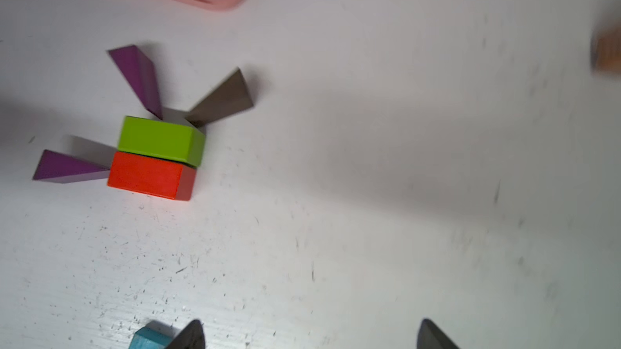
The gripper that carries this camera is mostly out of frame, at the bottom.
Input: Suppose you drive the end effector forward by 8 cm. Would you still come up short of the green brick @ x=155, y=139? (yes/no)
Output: Yes.
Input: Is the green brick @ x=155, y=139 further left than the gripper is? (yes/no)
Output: Yes.
